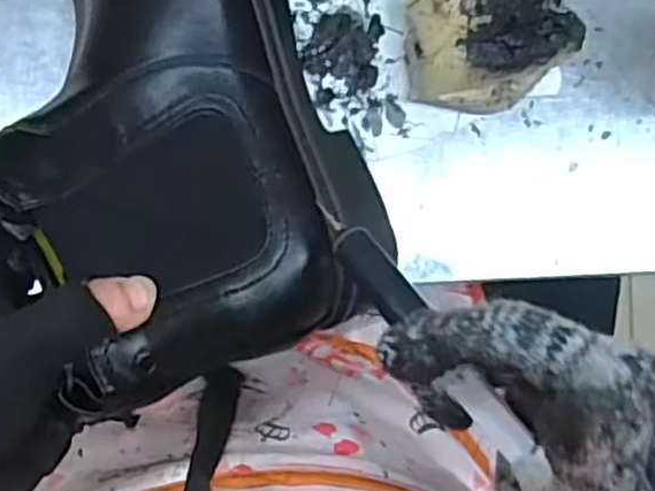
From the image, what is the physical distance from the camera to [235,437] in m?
0.352

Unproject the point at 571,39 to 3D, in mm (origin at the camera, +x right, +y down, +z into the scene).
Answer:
(126, -107, 413)

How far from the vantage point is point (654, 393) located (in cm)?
24.4

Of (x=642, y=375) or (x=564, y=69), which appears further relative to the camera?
(x=564, y=69)

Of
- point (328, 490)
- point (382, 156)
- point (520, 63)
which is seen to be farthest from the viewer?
point (382, 156)

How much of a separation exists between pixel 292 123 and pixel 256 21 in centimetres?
5.1

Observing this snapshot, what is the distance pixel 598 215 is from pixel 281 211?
0.782ft

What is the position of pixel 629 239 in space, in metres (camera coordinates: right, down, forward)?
(0.188, -0.003, 0.490)

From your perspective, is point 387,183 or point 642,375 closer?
point 642,375

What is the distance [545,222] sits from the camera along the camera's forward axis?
19.02 inches

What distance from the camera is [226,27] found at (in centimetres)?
35.5

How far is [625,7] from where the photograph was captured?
19.28 inches

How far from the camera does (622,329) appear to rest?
1.297 meters

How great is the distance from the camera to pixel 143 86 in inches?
13.13

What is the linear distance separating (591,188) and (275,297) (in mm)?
247

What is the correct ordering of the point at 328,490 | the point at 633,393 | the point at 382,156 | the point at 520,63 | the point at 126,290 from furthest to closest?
the point at 382,156 > the point at 520,63 > the point at 328,490 > the point at 126,290 > the point at 633,393

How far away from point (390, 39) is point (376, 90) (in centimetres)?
3.0

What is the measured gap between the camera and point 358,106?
0.460 metres

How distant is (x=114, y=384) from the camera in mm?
289

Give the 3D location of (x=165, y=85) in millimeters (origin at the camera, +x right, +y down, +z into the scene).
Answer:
(-70, -69, 336)

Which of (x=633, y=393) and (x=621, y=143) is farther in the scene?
(x=621, y=143)

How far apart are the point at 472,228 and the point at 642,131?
126mm

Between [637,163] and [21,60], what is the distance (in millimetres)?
371
